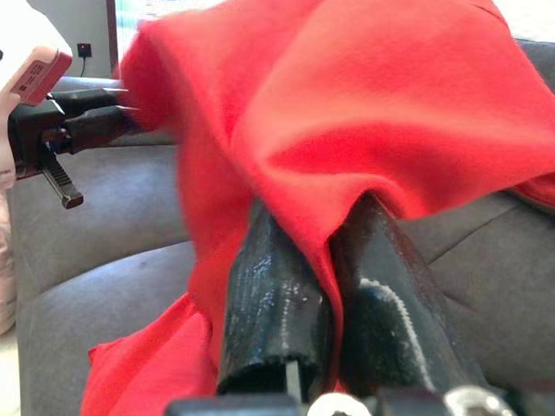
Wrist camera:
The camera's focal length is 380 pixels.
d_depth(the spot at column 159, row 241, the spot at column 41, row 67): 58.4 centimeters
front-most of the spot at column 3, row 10, the spot at column 208, row 57: The spot at column 208, row 57
deeper of the spot at column 432, row 37 and the spot at column 53, row 343: The spot at column 53, row 343
the spot at column 234, row 57 camera depth: 8.4 centimeters
the spot at column 208, row 57 to the spot at column 41, row 67 straight line: 13.8 centimeters
